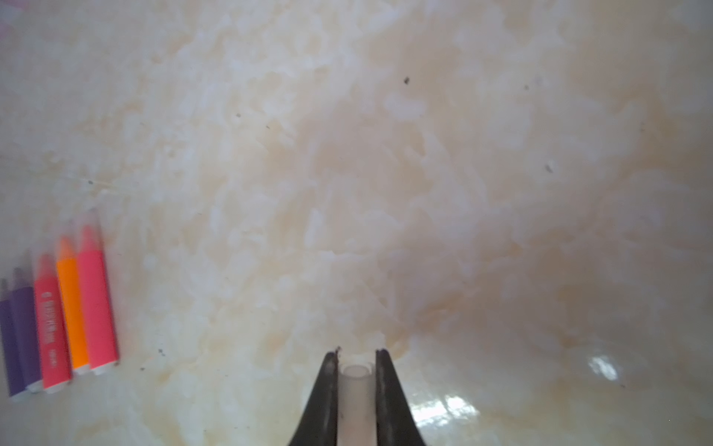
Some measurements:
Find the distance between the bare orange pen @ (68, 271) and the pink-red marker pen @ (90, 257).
3.1 cm
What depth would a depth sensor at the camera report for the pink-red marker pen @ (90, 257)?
22.1 cm
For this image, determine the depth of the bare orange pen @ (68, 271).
22.7 cm
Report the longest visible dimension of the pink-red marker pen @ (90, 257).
14.1 cm
